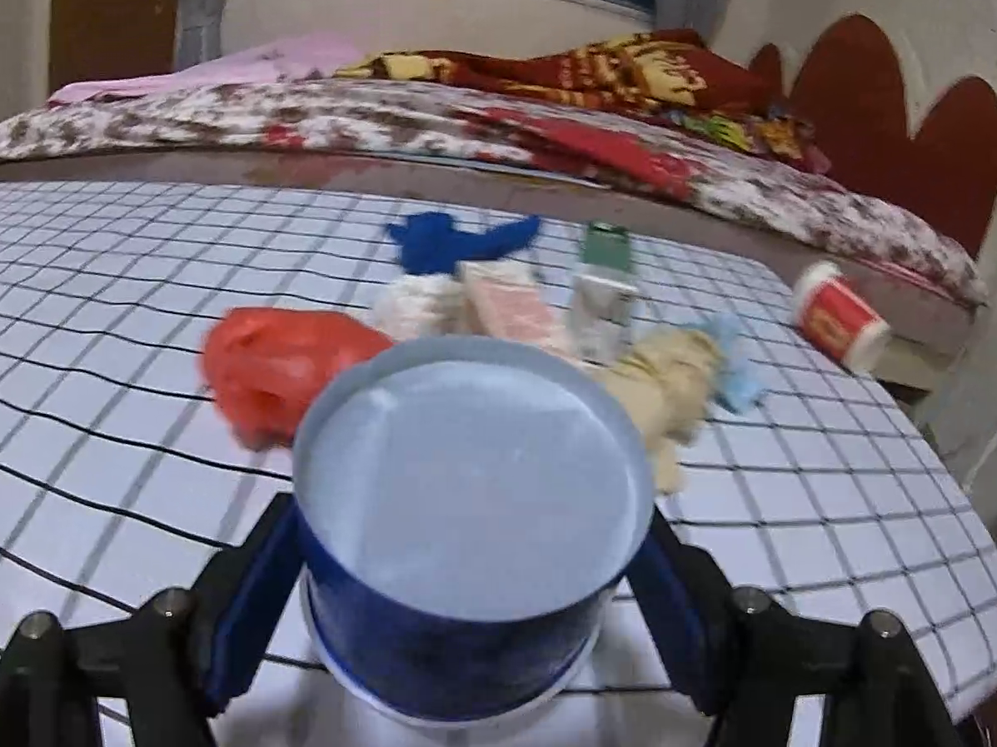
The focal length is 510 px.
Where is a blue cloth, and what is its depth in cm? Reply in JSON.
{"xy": [456, 242], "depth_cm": 34.1}
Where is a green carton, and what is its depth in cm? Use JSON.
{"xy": [607, 249], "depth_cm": 31.9}
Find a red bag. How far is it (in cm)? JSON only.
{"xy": [281, 363], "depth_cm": 19.0}
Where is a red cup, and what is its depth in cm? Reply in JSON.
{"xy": [839, 317], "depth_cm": 33.0}
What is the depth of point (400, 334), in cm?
24.9
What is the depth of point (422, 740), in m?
0.12
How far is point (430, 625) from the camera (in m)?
0.07
